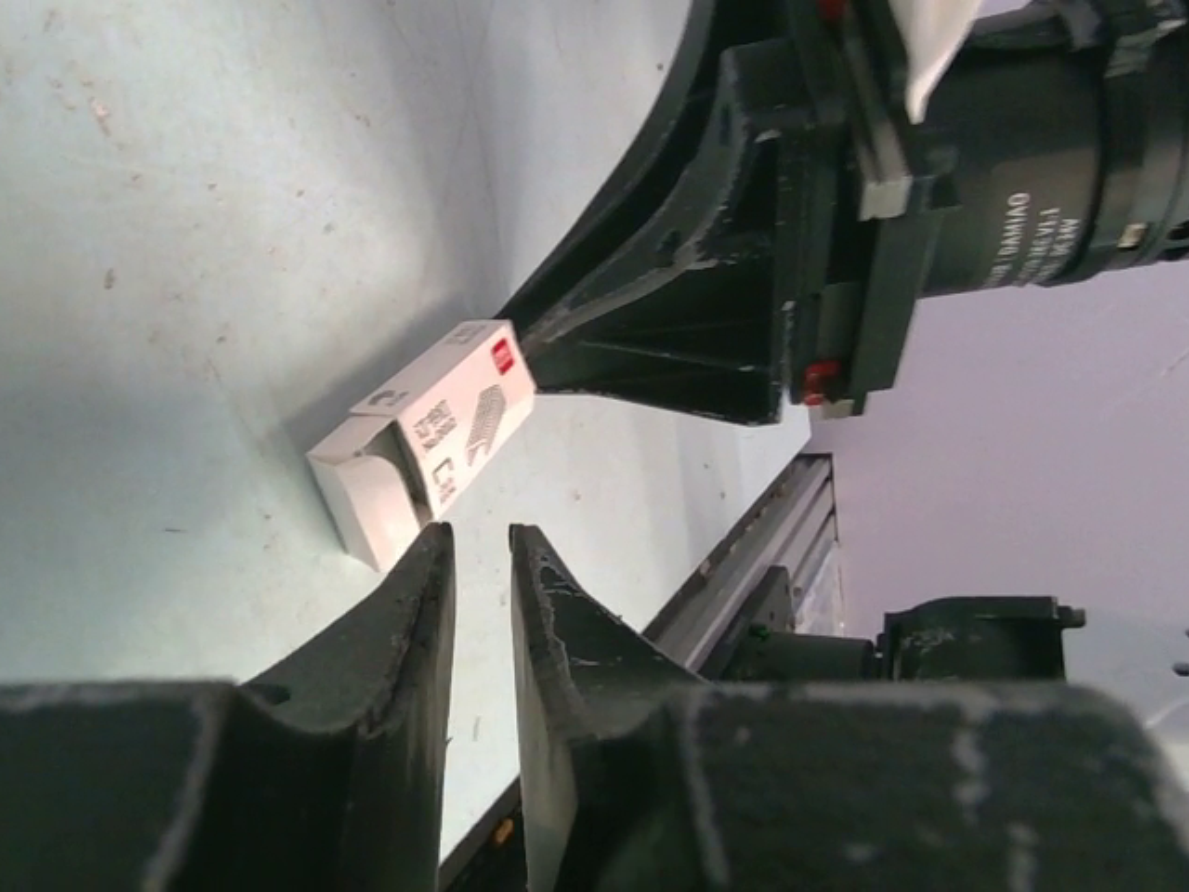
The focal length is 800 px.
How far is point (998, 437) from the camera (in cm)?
60.7
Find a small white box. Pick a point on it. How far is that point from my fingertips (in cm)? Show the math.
Where the fingertips would meet: at (480, 544), depth ≈ 14.9 cm
Small white box: at (400, 459), depth ≈ 18.3 cm
Ahead = object depth − fingertip depth = 18.3 − 14.9 = 3.4 cm
Right of the fingertips ≈ -1.9 cm
Down from the fingertips ≈ -1.5 cm
Total distance = √(ahead² + right² + down²) = √(3.4² + (-1.9)² + (-1.5)²) = 4.2 cm
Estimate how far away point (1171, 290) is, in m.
0.533
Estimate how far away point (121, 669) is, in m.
0.139
